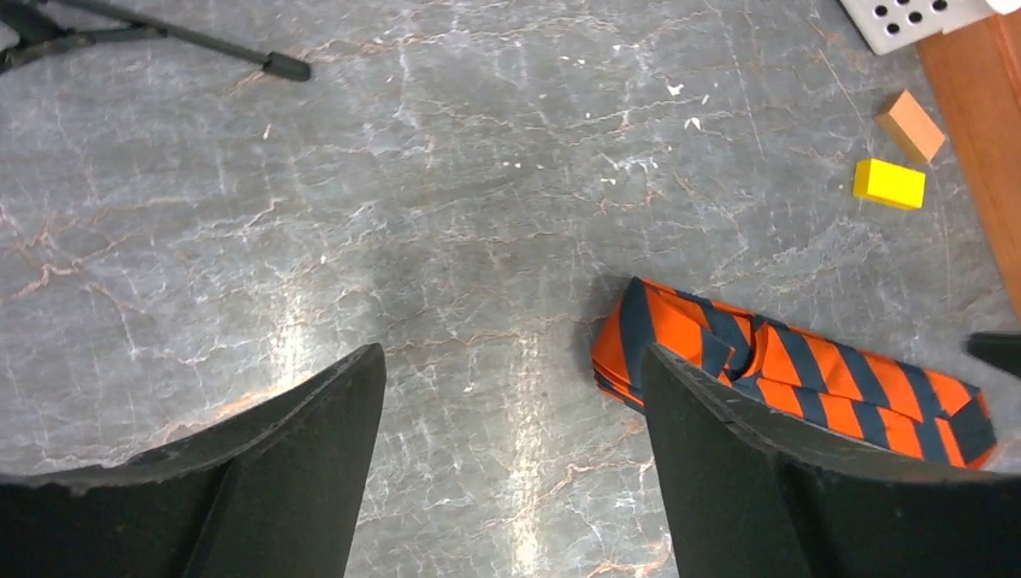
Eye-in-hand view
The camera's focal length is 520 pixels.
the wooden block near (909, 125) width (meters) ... 0.028
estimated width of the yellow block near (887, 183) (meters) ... 0.027
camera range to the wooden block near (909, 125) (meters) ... 0.365
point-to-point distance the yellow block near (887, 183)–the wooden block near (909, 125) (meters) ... 0.047
